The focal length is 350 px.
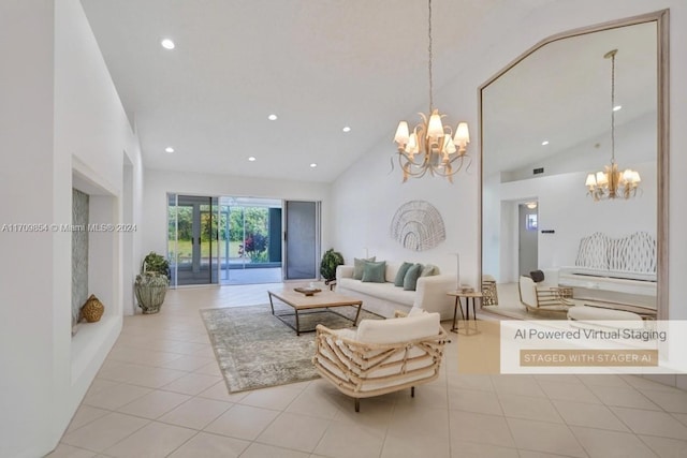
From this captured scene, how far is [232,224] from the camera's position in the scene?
9.47m

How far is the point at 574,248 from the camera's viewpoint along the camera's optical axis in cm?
401

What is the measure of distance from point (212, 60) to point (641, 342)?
581cm

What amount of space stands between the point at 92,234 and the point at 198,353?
6.33 feet

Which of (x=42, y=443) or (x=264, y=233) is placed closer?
(x=42, y=443)

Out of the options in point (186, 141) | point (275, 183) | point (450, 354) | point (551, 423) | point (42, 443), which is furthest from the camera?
point (275, 183)

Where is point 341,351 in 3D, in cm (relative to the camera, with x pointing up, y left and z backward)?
(-94, 1, -267)

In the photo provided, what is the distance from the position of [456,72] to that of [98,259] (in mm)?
5551

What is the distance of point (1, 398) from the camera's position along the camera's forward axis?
2.01m

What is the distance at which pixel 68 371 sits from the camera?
7.94ft

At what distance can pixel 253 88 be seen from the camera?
17.3 ft

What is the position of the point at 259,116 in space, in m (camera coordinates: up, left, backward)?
(1.97, 1.47, -6.05)

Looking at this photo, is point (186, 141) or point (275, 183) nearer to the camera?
point (186, 141)

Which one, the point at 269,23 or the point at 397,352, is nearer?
the point at 397,352

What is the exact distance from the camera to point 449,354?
12.8ft

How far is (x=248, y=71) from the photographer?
4859 mm

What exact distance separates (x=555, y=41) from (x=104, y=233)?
5.77m

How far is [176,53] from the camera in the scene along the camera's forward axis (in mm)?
4359

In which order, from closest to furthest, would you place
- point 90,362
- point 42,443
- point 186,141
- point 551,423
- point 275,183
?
point 42,443, point 551,423, point 90,362, point 186,141, point 275,183

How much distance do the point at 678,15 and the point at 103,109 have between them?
17.8ft

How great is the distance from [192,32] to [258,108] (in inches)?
71.3

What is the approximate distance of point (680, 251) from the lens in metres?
3.04

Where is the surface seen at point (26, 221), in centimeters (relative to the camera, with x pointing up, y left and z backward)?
(5, 193, -211)
